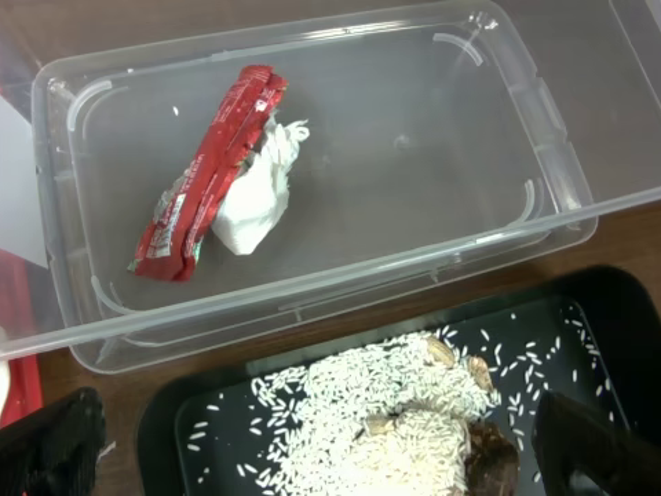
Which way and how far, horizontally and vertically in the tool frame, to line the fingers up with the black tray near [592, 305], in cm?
Move the gripper 16.2 centimeters to the right and 7.0 centimeters down.
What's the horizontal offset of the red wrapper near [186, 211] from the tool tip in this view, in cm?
It comes to 6.3 centimeters to the left.
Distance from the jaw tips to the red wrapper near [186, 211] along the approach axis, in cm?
Approx. 12.7 centimeters.
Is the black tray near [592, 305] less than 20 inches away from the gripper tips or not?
Yes.
